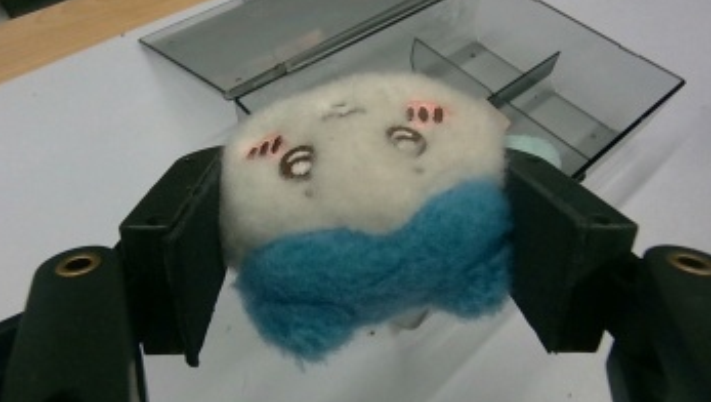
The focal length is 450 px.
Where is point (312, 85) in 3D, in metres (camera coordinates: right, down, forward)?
(-0.022, -0.059, 0.225)

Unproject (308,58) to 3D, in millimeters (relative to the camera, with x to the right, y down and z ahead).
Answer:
(-24, -71, 218)

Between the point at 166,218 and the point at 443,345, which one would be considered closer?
the point at 166,218

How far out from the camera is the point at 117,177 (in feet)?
0.740

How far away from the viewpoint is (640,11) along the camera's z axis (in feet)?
1.126

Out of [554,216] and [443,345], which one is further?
[443,345]

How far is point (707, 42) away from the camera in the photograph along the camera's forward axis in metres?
0.325

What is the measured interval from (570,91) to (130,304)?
27.4cm

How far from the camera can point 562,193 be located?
0.082 meters

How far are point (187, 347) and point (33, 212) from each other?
0.620 feet

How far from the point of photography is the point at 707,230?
0.757ft

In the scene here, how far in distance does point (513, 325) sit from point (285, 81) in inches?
5.97

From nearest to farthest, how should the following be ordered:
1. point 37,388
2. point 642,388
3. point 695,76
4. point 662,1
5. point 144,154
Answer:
1. point 37,388
2. point 642,388
3. point 144,154
4. point 695,76
5. point 662,1

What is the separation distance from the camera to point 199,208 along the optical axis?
0.263 ft

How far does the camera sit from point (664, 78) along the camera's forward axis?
0.749 ft

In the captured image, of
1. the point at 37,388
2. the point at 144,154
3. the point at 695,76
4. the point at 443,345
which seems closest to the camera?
the point at 37,388

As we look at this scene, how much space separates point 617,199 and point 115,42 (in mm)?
317

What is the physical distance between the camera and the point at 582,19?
1.087 ft

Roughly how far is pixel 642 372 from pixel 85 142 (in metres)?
0.263

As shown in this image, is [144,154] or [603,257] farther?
[144,154]

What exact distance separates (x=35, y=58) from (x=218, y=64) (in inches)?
5.68

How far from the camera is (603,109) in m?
0.263

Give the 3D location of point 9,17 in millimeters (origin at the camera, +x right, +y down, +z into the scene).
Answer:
(-1115, -592, 1335)
